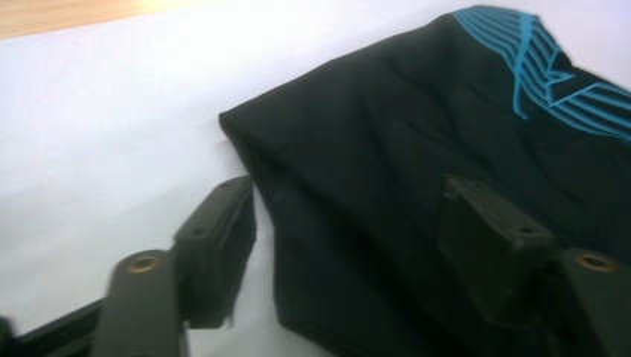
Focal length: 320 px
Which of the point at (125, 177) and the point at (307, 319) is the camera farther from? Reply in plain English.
Of the point at (125, 177) and the point at (307, 319), the one farther from the camera is the point at (125, 177).
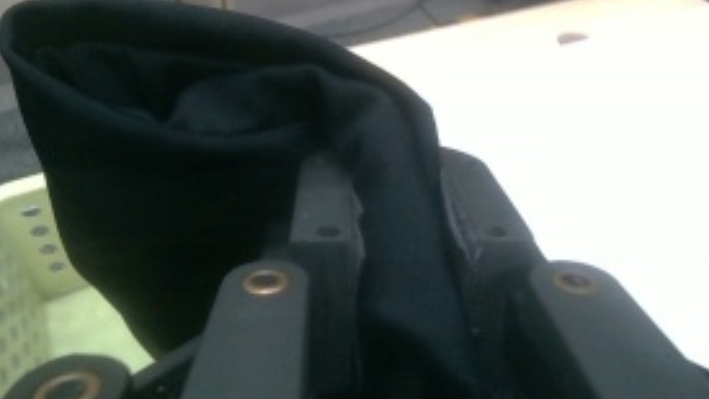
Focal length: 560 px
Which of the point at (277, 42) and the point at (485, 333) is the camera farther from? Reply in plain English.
Of the point at (277, 42) and the point at (485, 333), the one farther from the camera is the point at (277, 42).
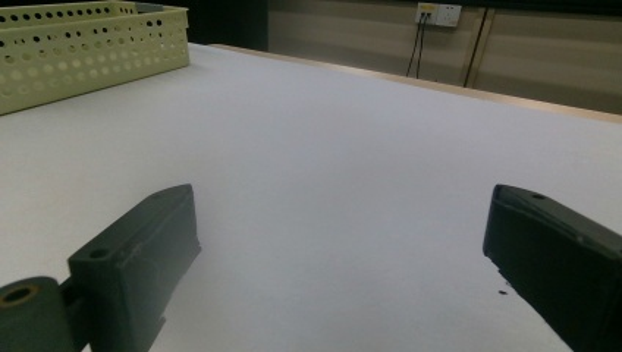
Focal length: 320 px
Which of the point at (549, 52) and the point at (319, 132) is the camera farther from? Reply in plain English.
Of the point at (549, 52) and the point at (319, 132), the one farther from the camera is the point at (549, 52).
